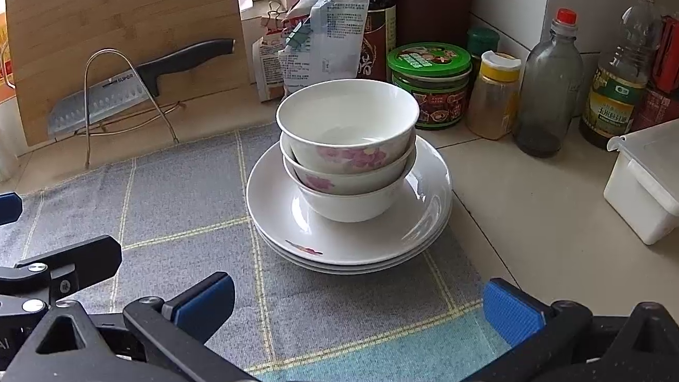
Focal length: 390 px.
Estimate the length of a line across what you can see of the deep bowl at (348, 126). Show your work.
Actual size ≈ 10.2 cm
Edge pixels: (279, 126), (413, 126)
Size in the image = 413 - 279 = 134 px
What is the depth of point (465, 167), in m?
0.421
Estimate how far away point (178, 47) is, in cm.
43.3
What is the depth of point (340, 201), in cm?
29.2
